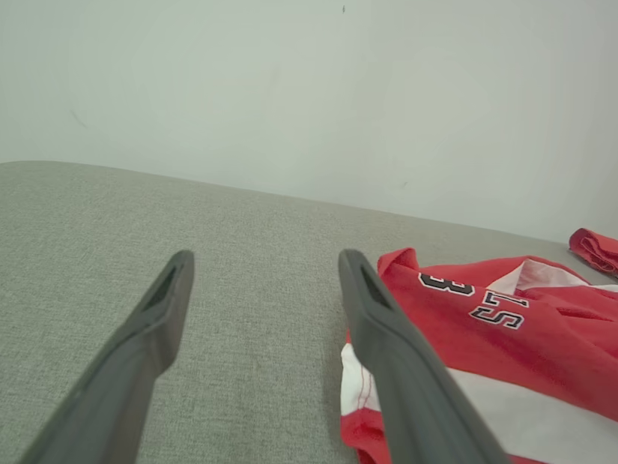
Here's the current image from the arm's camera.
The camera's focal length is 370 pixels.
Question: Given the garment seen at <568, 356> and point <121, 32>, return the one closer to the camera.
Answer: The garment seen at <568, 356>.

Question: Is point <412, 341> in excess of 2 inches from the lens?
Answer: Yes.

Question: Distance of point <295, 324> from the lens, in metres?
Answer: About 0.252 metres.

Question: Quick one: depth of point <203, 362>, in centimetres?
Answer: About 20.9 centimetres.

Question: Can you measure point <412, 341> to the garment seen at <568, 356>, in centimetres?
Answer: About 18.4 centimetres.

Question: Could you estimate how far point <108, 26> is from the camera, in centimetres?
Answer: About 48.7 centimetres.

